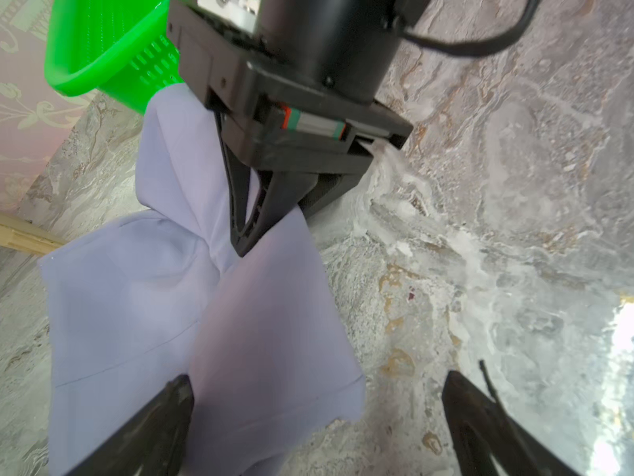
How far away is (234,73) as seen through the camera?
75mm

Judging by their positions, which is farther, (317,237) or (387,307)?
(317,237)

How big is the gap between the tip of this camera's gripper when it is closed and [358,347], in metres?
0.063

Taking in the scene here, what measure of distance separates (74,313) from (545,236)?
29.4 cm

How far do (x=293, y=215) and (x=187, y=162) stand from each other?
80 millimetres

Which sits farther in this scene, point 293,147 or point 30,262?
point 30,262

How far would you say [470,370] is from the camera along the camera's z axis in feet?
0.434

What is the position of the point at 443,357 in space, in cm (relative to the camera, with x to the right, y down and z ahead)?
(6.5, 5.8, 13.8)

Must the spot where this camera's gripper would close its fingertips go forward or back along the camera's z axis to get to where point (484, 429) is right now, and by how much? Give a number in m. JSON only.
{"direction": "back", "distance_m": 0.023}

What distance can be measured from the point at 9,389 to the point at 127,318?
0.169m

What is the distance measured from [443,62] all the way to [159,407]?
0.254 metres

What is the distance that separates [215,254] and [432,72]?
0.660 feet

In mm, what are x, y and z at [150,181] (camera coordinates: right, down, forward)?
(-117, -37, 188)

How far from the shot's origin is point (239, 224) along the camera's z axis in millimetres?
147

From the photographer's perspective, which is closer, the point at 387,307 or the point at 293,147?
the point at 293,147

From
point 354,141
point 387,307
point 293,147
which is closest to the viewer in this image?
point 293,147

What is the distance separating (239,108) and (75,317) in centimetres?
19.7

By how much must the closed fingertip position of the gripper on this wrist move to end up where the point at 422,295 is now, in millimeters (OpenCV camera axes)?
(59, -19, 56)

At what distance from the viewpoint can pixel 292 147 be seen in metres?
0.095

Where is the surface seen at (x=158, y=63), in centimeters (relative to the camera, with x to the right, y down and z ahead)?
(-12.4, -12.8, 20.8)

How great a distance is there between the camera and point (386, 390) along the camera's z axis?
142 mm

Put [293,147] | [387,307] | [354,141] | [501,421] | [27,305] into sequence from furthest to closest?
[27,305]
[387,307]
[354,141]
[293,147]
[501,421]

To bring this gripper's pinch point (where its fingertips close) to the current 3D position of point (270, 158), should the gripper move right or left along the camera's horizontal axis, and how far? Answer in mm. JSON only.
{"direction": "left", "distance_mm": 17}

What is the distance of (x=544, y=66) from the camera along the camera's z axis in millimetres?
173

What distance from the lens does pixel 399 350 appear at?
146mm

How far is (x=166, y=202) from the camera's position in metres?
0.190

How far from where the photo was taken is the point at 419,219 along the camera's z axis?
16.7 cm
